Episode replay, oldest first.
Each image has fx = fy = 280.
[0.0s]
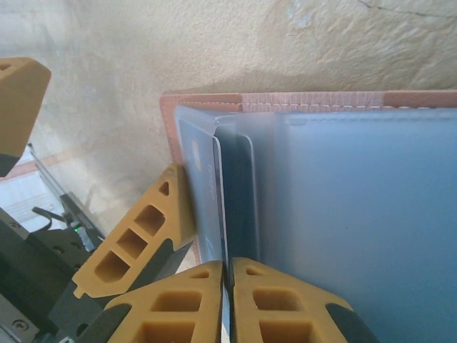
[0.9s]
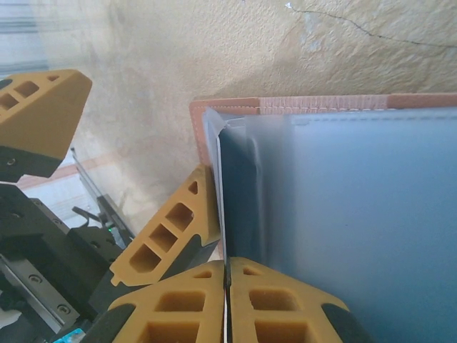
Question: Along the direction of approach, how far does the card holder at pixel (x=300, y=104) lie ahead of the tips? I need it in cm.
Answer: 2.3

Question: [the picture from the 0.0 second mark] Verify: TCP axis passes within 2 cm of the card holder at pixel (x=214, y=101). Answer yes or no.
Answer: no

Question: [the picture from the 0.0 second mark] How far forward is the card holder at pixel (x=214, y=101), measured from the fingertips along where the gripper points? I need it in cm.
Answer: 4.0

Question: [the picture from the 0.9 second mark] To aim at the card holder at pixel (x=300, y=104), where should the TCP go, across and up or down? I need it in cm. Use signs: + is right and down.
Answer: +2.3, -5.0

